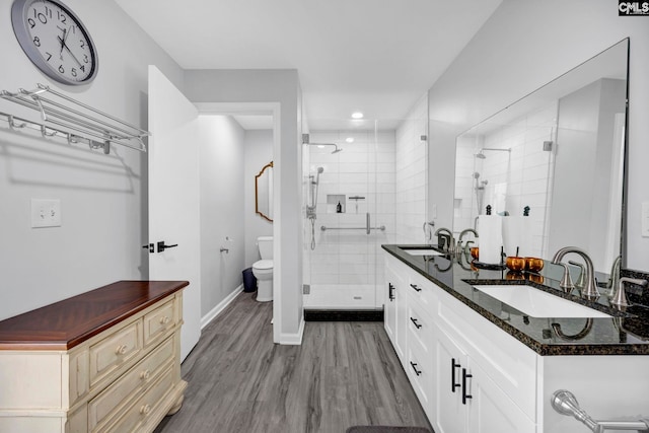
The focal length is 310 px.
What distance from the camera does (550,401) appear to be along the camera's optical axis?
2.66 feet

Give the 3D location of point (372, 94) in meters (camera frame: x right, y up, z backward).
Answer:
(0.54, 1.37, -3.52)

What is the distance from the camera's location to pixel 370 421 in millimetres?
1804

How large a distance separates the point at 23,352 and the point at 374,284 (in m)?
3.23

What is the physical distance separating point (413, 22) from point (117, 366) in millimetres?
2642

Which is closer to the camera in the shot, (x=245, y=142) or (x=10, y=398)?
(x=10, y=398)

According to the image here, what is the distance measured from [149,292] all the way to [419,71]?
2.85m

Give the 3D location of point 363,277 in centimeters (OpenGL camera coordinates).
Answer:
(53, -82, -424)

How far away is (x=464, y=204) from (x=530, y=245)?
0.85 m

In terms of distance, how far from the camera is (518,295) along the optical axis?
4.75ft

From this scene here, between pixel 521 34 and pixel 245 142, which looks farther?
pixel 245 142

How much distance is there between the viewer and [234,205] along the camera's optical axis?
444 centimetres

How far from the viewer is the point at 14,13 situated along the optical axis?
4.35 ft

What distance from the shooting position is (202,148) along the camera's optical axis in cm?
337

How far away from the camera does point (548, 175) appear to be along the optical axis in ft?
5.08

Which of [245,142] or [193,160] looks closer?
[193,160]

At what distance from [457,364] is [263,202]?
400 cm

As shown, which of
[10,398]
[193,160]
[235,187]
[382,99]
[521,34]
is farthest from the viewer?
[235,187]

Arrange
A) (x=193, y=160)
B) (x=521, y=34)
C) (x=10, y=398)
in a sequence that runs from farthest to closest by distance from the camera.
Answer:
(x=193, y=160), (x=521, y=34), (x=10, y=398)

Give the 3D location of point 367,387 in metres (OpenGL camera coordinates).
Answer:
(0.29, -1.17, -2.14)

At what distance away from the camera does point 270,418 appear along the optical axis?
72.5 inches

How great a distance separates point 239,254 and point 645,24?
438 centimetres

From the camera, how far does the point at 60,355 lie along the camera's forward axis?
106cm
